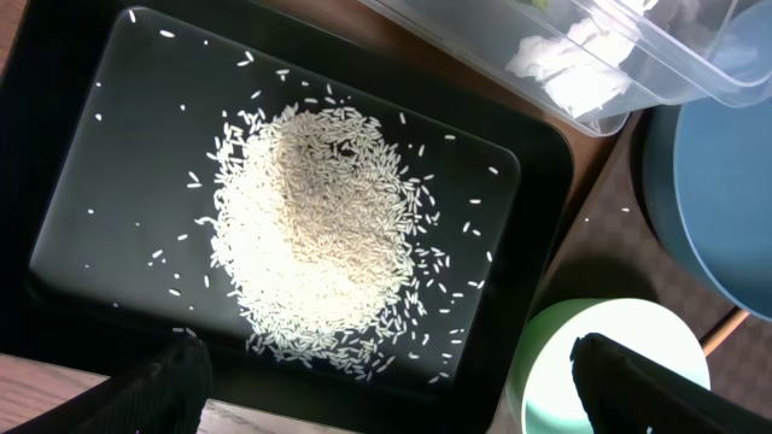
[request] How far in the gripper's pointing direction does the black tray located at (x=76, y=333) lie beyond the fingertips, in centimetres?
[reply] 8.2
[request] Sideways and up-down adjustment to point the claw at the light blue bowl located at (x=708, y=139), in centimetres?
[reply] 22.7 right and 0.2 up
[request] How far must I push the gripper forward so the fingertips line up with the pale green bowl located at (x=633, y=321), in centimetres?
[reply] 11.6
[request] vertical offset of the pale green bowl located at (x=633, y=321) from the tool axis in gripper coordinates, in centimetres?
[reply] 9.0 down
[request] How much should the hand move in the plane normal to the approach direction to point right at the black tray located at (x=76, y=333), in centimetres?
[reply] 16.1 left and 6.9 down
